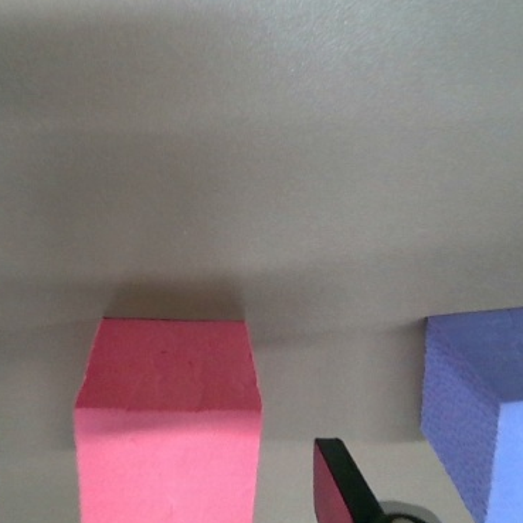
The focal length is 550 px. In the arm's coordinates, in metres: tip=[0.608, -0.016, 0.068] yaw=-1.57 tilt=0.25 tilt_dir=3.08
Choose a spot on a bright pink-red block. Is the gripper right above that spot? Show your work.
Bright pink-red block: pixel (167, 404)
Going straight down, the gripper lands at: (155, 419)
Offset right in the image ≈ 0.004 m
Offset up in the image ≈ 0.002 m
Image right, in the arm's axes = (cos(yaw), sin(yaw)) = (cos(-1.57), sin(-1.57)) = (0.001, -1.000)
Image up, in the arm's axes = (-sin(yaw), cos(yaw)) = (1.000, 0.001)
Move = offset right × image right + offset up × image up = 0.004 × (0.001, -1.000) + 0.002 × (1.000, 0.001) = (0.002, -0.004) m
New position = tip + move = (0.608, -0.016) + (0.002, -0.004) = (0.610, -0.020) m
Length of the move = √(0.002² + (-0.004)²) = 0.004 m
Lined up (within 0.02 m)? 0.004 < 0.02, so yes
